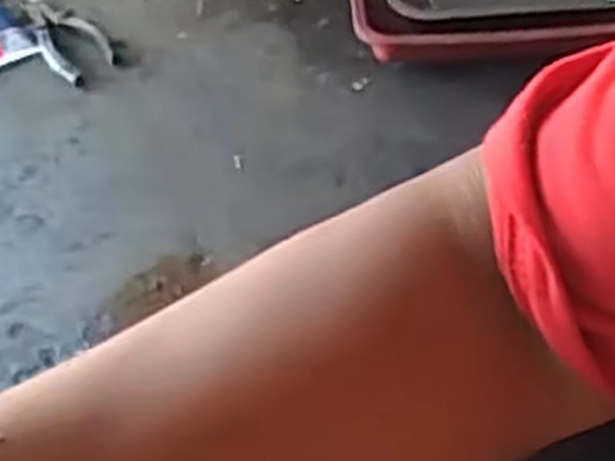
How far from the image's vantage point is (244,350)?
0.976 feet

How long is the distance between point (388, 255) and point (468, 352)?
0.037 metres

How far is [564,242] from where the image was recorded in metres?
0.281

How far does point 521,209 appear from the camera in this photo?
289mm

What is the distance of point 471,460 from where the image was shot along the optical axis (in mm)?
313

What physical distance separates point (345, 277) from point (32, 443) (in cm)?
9.1

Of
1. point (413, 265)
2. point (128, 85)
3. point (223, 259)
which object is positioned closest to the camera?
point (413, 265)

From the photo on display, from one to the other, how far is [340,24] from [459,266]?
33.51 inches

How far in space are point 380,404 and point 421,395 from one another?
0.043 feet

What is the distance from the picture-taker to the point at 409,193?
32.1 cm

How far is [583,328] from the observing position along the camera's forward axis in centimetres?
28.5

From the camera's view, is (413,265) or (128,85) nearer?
(413,265)

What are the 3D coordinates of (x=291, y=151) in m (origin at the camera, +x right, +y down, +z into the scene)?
(-0.012, -0.075, 1.020)

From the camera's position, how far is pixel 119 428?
0.936 feet

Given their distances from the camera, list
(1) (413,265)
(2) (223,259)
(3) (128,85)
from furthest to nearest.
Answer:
(3) (128,85) > (2) (223,259) > (1) (413,265)

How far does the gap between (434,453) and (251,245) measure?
0.672 metres

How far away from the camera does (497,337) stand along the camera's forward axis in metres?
0.308

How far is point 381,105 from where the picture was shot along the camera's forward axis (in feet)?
3.407

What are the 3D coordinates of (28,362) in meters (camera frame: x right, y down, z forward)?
(-0.218, 0.105, 0.908)

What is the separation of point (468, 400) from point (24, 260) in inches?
28.56

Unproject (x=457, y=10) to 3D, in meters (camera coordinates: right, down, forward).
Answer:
(0.153, -0.223, 1.054)
